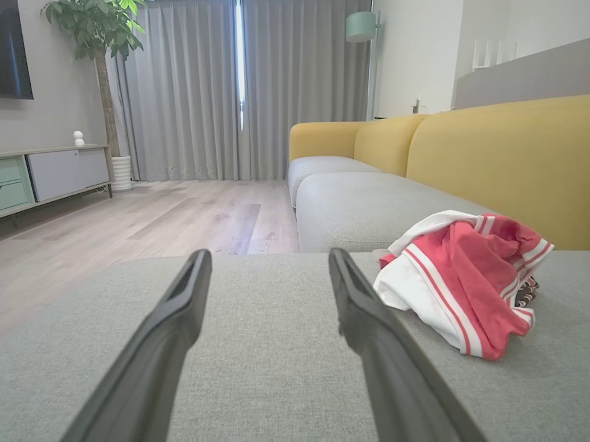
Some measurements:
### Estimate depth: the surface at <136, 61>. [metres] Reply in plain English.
I'd estimate 3.41 meters.

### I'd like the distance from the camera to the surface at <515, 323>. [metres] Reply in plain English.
Depth: 0.26 meters.

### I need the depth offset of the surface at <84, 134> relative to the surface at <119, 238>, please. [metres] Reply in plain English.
Something like 1.15 meters.

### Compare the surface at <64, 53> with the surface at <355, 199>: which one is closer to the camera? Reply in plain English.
I'd say the surface at <355, 199>.

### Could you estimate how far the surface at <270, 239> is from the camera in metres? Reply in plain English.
About 1.68 meters.

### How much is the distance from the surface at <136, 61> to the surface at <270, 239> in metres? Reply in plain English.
About 3.16 meters.

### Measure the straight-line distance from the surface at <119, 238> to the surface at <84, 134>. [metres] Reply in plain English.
~1.85 meters

